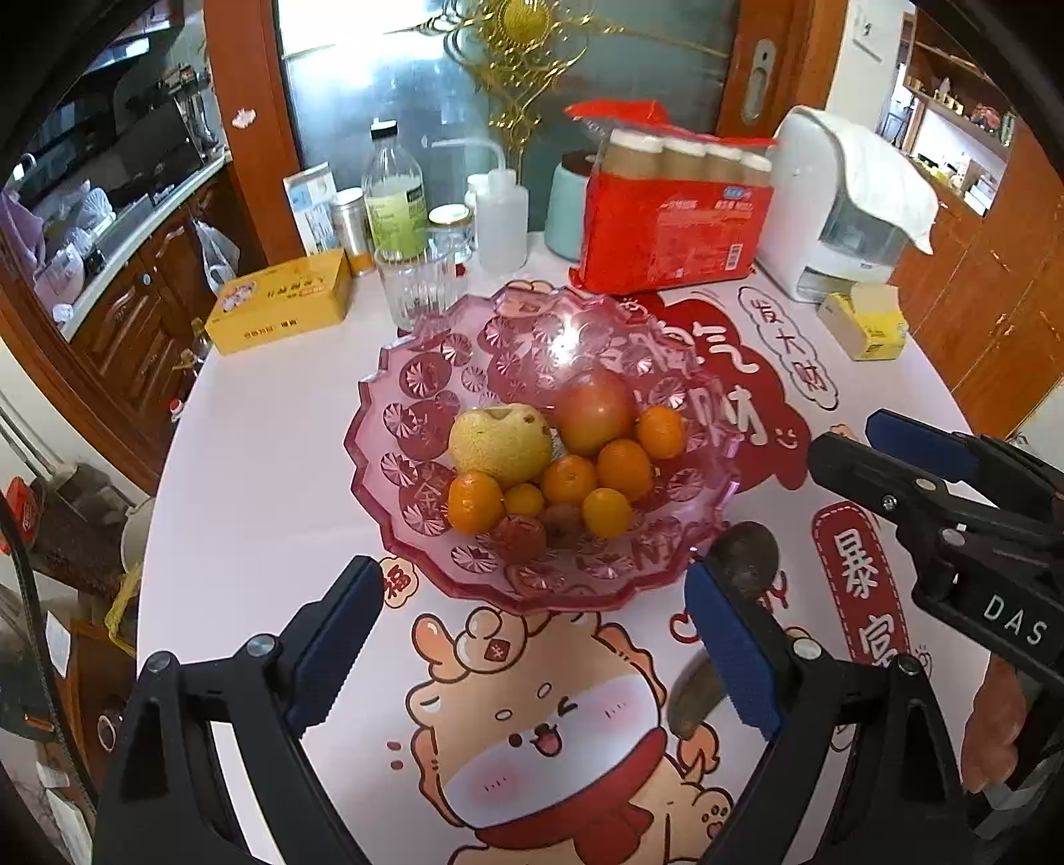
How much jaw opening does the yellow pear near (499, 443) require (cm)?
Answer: The yellow pear near (499, 443): about 7.3 centimeters.
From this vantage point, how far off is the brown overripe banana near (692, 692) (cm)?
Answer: Roughly 21.7 centimeters from the viewpoint.
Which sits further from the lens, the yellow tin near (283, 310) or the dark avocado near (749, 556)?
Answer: The yellow tin is more distant.
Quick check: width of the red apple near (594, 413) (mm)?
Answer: Looks like 58 millimeters.
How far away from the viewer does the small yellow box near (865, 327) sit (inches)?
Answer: The small yellow box near (865, 327) sits about 15.8 inches away.
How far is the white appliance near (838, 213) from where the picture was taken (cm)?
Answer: Depth: 34.5 centimeters.
